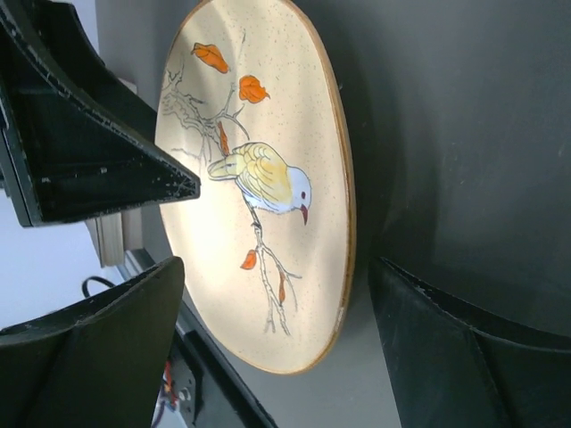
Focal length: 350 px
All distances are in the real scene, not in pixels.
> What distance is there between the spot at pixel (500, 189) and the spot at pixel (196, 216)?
200 millimeters.
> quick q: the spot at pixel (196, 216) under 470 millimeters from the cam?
Yes.
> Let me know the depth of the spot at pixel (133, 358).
97 millimeters.
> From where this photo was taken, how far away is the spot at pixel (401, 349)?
110 millimeters.
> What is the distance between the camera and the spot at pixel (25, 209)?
159 millimeters.
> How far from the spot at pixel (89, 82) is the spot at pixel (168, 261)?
173 millimeters.
